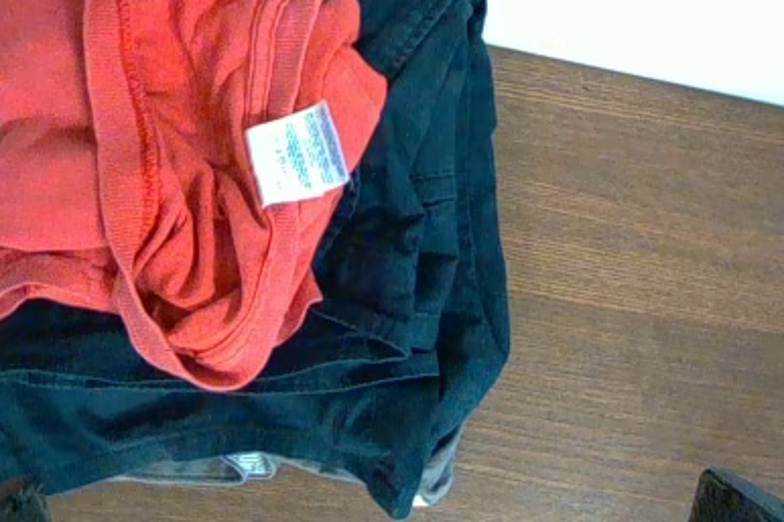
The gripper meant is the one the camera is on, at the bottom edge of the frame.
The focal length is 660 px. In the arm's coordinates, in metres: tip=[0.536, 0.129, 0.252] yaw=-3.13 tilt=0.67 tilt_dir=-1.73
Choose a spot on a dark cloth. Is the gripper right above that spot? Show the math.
Dark cloth: at (29, 397)
Spot straight below the gripper: (310, 441)
Offset right in the picture: about -0.121 m
Offset up in the picture: about 0.017 m
Picture right, in the arm's axes = (cos(yaw), sin(yaw)) = (cos(-3.13), sin(-3.13)) = (-1.000, -0.012)
Picture up, in the arm's axes = (-sin(yaw), cos(yaw)) = (0.012, -1.000)
Move = offset right * picture right + offset up * picture up = -0.121 * (-1.000, -0.012) + 0.017 * (0.012, -1.000) = (0.121, -0.016) m
New position = tip + move = (0.536, 0.129) + (0.121, -0.016) = (0.657, 0.113) m
Length of the move = sqrt(0.121^2 + (-0.016)^2) = 0.122 m
Lined up (within 0.02 m)? 0.122 >= 0.02, so no
